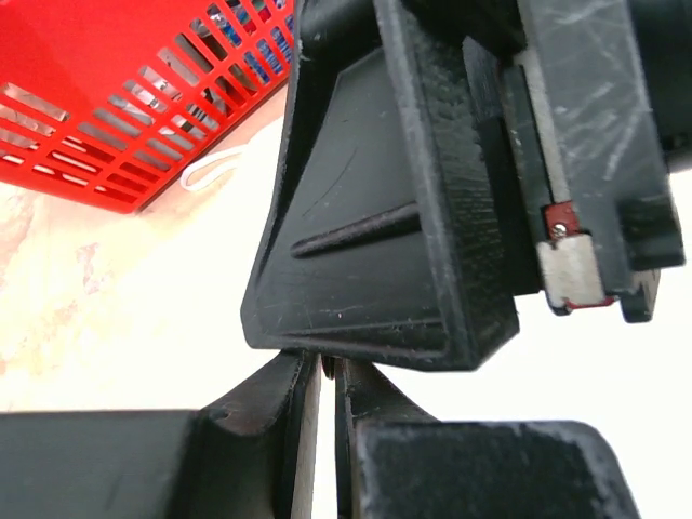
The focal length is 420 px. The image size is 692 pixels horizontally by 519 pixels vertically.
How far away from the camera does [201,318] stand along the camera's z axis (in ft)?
1.16

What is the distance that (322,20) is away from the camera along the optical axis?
7.6 cm

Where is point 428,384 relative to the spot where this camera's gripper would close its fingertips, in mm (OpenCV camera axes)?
(59, 57, 135)

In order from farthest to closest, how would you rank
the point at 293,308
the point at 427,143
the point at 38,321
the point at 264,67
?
the point at 38,321
the point at 264,67
the point at 293,308
the point at 427,143

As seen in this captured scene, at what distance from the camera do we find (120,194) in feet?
1.21

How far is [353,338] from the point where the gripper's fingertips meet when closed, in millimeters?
62

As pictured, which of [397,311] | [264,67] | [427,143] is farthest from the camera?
[264,67]

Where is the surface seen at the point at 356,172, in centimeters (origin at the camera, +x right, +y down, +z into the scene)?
(0.1, -1.9, 8.6)

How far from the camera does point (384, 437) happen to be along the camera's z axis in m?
0.03

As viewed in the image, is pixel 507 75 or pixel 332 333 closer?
pixel 507 75

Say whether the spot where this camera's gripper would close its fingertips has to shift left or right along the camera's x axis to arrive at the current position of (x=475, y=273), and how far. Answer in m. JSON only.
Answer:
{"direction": "right", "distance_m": 0.026}

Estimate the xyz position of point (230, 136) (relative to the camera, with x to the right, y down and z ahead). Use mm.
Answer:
(-114, -118, 392)

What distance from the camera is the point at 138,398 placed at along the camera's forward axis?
35.1 centimetres

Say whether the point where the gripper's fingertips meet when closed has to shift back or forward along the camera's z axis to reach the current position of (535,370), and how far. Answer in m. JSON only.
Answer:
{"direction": "forward", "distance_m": 0.117}

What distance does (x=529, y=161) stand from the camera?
7.4 centimetres

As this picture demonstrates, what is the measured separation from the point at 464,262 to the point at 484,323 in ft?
0.03

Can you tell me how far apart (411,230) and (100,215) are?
1.421ft

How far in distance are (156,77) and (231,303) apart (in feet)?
0.59

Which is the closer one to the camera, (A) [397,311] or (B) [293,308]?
(A) [397,311]

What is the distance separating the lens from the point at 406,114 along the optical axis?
0.06 m

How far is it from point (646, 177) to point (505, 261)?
0.03 meters

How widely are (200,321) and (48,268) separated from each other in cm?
20.0

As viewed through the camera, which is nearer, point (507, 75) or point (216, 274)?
point (507, 75)

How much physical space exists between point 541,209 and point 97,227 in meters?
0.45

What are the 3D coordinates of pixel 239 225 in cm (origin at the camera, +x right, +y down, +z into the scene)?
(-9.8, -3.2, 36.4)

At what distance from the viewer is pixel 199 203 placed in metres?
0.38

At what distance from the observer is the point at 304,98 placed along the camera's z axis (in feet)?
0.28
